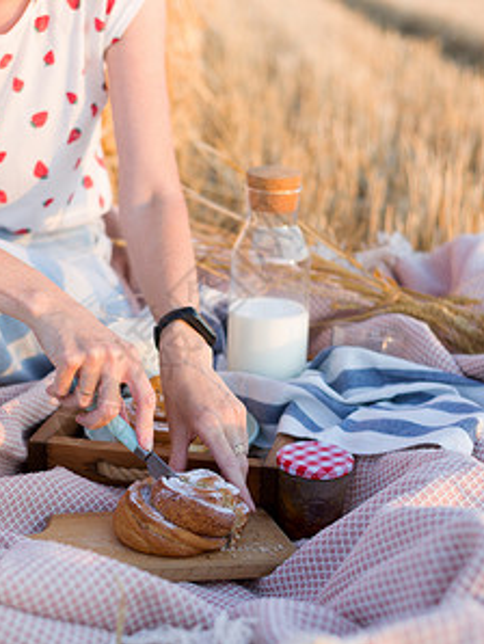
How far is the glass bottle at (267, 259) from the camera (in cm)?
169.5
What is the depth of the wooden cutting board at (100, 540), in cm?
123.9
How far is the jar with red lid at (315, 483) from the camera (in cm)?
131.1
